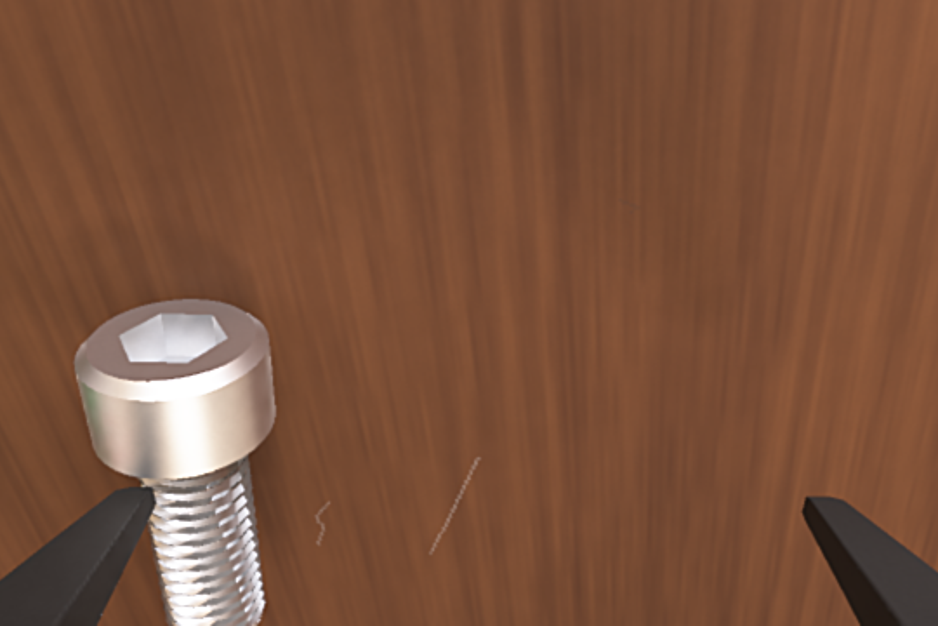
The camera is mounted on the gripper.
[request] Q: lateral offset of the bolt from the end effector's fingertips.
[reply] Left: 4.6 cm
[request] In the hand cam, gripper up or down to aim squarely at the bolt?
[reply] Up
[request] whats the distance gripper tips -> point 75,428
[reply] Approx. 8.7 cm
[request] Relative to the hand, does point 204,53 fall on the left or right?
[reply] Left
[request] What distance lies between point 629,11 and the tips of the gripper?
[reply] Approx. 8.2 cm
